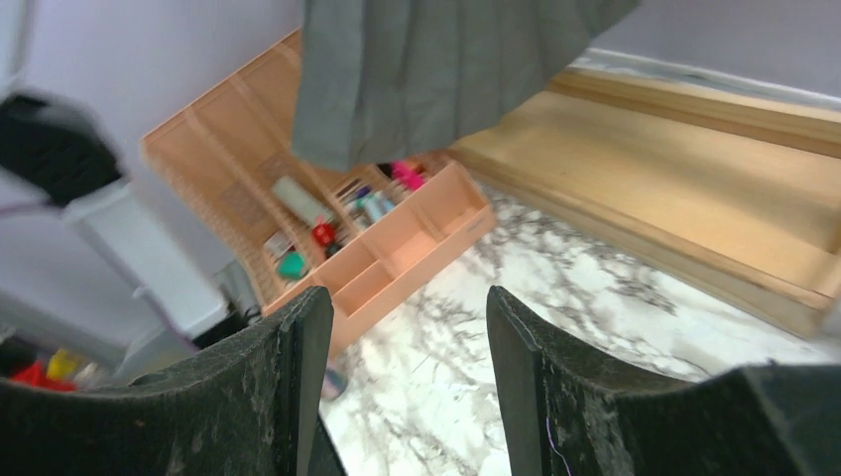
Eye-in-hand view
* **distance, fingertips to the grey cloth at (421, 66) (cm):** 35.3
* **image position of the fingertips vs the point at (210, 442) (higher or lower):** higher
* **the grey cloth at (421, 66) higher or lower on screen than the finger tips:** higher
